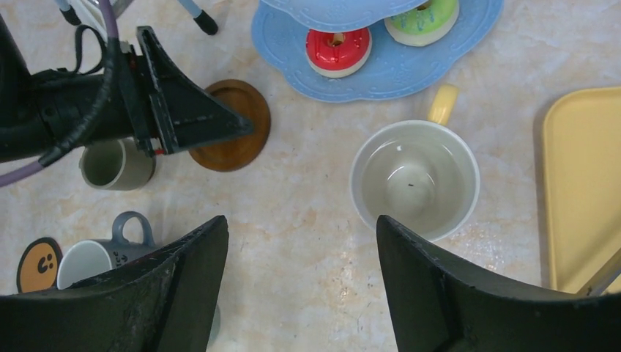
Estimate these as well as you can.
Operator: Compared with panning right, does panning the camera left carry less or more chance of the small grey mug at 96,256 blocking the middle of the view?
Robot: more
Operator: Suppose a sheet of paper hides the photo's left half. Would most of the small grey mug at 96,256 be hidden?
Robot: yes
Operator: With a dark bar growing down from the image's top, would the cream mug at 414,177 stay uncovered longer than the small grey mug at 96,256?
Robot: no
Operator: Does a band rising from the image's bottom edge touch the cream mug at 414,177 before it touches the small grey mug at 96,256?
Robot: no
